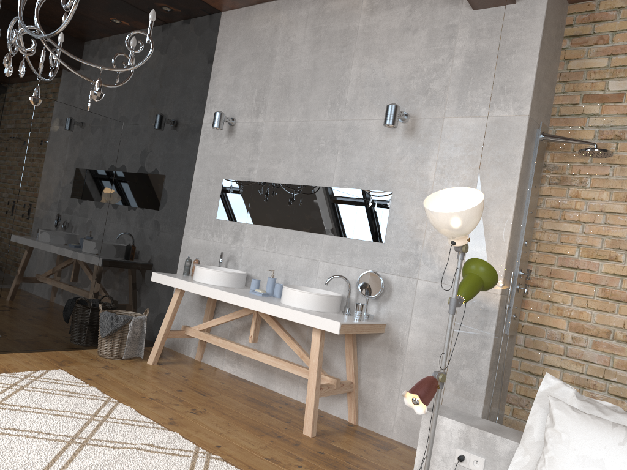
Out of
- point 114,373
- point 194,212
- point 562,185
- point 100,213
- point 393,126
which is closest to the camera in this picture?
point 562,185

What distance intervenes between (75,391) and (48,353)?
1.04 m

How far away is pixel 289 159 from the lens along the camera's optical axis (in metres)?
4.60

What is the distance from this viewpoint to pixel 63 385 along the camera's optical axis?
3.63 m

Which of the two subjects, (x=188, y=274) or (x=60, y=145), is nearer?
(x=60, y=145)

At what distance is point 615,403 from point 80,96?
4.23 meters

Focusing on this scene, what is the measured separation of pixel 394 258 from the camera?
386cm

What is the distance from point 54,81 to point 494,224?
3480 millimetres

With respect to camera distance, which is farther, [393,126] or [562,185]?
[393,126]

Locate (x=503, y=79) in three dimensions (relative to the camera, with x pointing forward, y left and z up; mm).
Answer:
(2861, -1002, 821)

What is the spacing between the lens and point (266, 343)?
4.50m

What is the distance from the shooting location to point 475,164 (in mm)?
3568

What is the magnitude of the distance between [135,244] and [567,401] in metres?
3.85

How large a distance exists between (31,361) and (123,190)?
1584 millimetres

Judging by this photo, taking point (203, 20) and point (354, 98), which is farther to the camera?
point (203, 20)

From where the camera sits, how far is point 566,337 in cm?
252

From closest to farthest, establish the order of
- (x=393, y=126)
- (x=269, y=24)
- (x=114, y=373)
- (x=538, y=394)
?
1. (x=538, y=394)
2. (x=393, y=126)
3. (x=114, y=373)
4. (x=269, y=24)

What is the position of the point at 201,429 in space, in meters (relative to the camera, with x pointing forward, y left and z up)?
(3.28, 0.67, -1.18)

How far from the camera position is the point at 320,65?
14.8 feet

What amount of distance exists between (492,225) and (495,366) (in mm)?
713

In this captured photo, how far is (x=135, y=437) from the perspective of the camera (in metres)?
2.97

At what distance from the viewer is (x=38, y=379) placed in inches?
145

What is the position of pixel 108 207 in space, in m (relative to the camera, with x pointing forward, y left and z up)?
(4.71, 1.78, 0.24)
